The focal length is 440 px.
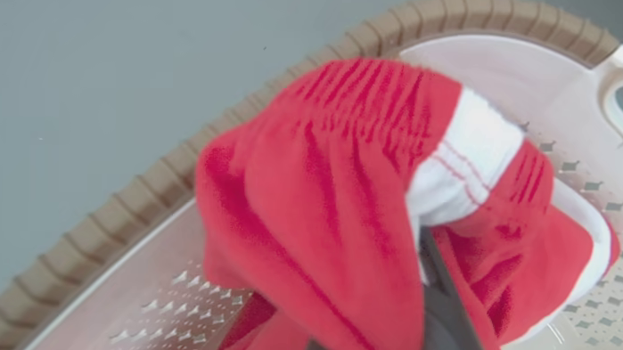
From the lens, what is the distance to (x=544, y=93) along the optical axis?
135mm

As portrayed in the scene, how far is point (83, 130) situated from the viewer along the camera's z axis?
0.263 meters

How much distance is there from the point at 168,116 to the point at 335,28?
0.114 meters

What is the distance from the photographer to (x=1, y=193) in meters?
0.255

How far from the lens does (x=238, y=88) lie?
0.891ft

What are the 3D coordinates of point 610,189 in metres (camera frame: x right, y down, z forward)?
(0.108, 0.005, 0.141)

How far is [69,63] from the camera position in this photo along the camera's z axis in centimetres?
27.0

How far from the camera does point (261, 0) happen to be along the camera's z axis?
0.284 m

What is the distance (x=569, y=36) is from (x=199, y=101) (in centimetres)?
20.6

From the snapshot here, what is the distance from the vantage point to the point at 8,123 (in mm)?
262

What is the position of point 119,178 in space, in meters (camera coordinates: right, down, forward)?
(-0.101, 0.002, 0.258)

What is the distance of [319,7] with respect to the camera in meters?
0.285

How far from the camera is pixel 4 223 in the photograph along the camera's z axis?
0.251m

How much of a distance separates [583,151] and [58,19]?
286mm

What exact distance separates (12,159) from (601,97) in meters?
0.281

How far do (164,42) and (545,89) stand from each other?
22.1 cm

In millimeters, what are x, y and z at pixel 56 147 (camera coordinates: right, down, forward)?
(-134, -15, 260)
